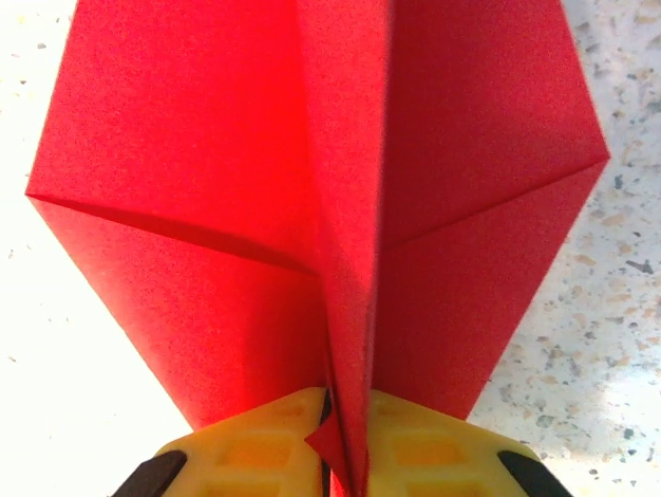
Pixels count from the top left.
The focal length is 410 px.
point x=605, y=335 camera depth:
8.5 cm
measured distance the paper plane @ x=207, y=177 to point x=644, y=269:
8.7 cm
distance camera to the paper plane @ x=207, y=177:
7.4 cm
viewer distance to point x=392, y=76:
7.3 cm
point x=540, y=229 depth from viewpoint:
7.9 cm
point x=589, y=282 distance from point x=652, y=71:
4.0 cm
